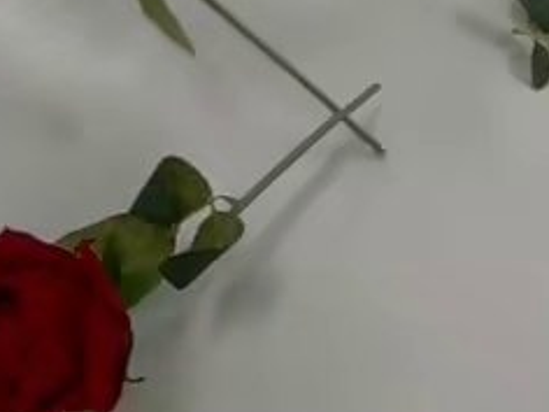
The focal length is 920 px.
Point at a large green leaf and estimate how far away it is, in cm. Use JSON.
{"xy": [133, 252], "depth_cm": 39.8}
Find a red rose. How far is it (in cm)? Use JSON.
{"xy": [29, 331], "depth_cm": 33.9}
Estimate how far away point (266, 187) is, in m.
0.516
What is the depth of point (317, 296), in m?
0.484
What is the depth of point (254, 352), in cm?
45.1
